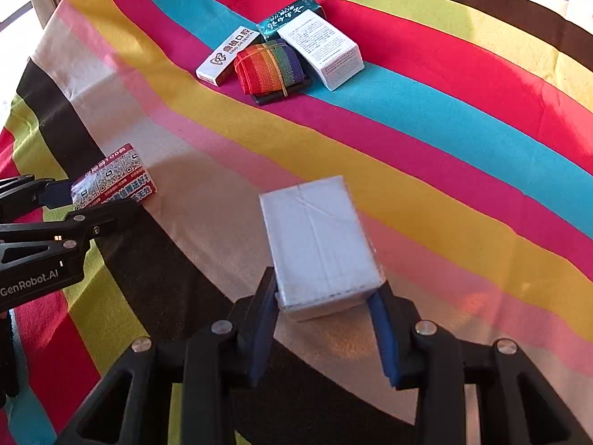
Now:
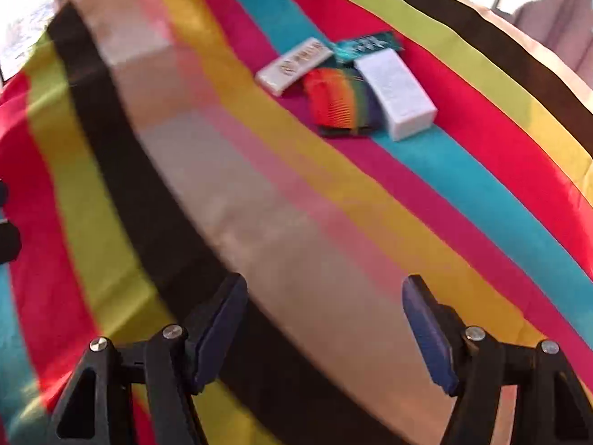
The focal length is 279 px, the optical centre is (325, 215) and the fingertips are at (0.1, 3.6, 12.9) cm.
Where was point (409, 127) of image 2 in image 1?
[338, 71]
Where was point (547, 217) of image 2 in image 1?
[518, 119]
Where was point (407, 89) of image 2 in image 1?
[326, 37]
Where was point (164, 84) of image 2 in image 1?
[115, 104]
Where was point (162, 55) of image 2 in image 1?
[111, 82]
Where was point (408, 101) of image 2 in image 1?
[327, 48]
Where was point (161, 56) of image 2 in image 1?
[110, 82]
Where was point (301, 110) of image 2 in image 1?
[237, 89]
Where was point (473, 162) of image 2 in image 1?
[420, 87]
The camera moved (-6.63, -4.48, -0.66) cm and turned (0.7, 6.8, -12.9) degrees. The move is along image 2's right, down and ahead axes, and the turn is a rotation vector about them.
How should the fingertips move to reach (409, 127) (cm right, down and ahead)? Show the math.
In image 1: (338, 71)
Lens distortion: significant, but it mostly cancels in the depth
Corrected for the turn = (338, 71) rotated by (-0.7, -6.8, 12.9) degrees = (336, 79)
Disparity in x = 336 - 409 = -73 px
Pixels from centre = 336 - 325 = 11 px
Depth = (focal length · move right - pixels from centre · move ahead) / disparity = (279 · (-6.63) - 11 · (-0.66)) / (-73) = (-1849.77 - (-7.26)) / (-73) = -1842.51 / (-73) = 25.2 cm
Right of the camera ≈ 8.0 cm
Down from the camera ≈ -8.5 cm
From the fingertips = (right, down, depth) - fingertips = (8.0, -8.5, 25.2) - (0.1, 3.6, 12.9) = (7.9, -12.1, 12.3) cm
Would the fingertips close on that exact spot? no
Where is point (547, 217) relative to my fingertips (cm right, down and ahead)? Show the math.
In image 1: (518, 119)
Lens distortion: too large to triangulate
Depth by eye ≈ 23.3 cm
Right of the camera ≈ 24.2 cm
Down from the camera ≈ 0.2 cm
From the fingertips = (right, down, depth) - fingertips = (24.2, 0.2, 23.3) - (0.1, 3.6, 12.9) = (24.1, -3.4, 10.4) cm
Would the fingertips close on that exact spot? no
